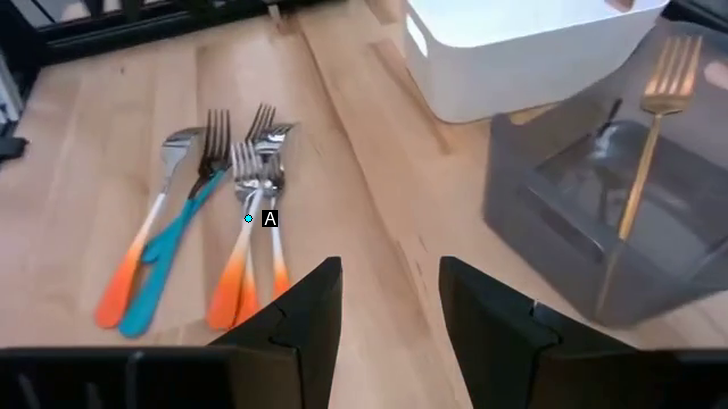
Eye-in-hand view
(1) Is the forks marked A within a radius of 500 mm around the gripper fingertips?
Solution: yes
